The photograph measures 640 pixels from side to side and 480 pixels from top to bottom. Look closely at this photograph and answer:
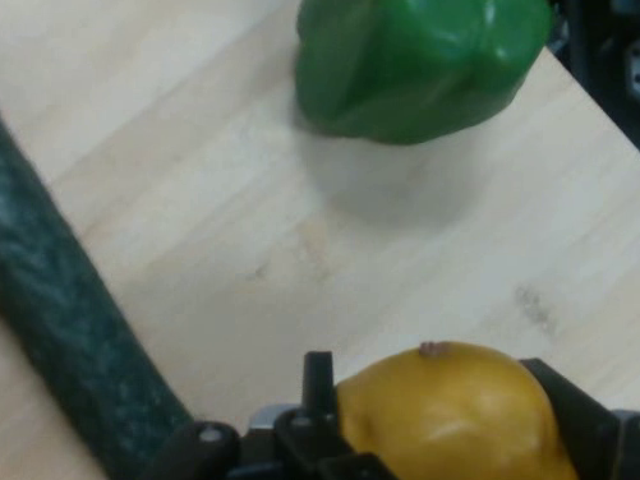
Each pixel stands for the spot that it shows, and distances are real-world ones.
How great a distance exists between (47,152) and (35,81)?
0.093ft

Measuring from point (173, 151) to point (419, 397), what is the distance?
0.570 ft

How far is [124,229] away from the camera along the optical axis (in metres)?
0.29

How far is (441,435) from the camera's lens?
5.74 inches

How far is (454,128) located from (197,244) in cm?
10.3

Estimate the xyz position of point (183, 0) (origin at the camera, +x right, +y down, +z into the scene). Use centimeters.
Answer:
(-5.3, -9.3, 30.2)

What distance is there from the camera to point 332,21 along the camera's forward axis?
0.813ft

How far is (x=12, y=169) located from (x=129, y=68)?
6.2cm

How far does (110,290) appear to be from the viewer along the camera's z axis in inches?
11.21

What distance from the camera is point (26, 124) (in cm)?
29.1

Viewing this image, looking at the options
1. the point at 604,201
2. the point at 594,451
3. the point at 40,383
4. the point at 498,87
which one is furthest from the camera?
the point at 604,201

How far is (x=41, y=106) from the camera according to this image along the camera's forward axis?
0.29m

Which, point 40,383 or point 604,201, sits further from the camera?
point 604,201

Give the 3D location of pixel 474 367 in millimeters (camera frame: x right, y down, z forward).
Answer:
(31, 26, 158)

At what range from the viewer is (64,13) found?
0.30 meters

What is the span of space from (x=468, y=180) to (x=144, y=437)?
15.3cm

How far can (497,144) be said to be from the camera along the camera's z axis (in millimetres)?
304

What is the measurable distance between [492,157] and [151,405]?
0.519 feet

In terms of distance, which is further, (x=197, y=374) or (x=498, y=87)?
(x=197, y=374)

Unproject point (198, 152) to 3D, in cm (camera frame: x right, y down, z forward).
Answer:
(-4.6, -3.4, 29.5)

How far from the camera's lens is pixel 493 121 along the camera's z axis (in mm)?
305

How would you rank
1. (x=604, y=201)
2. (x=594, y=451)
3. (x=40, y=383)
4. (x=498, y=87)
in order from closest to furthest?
(x=594, y=451) < (x=498, y=87) < (x=40, y=383) < (x=604, y=201)

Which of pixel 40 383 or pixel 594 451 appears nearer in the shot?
pixel 594 451
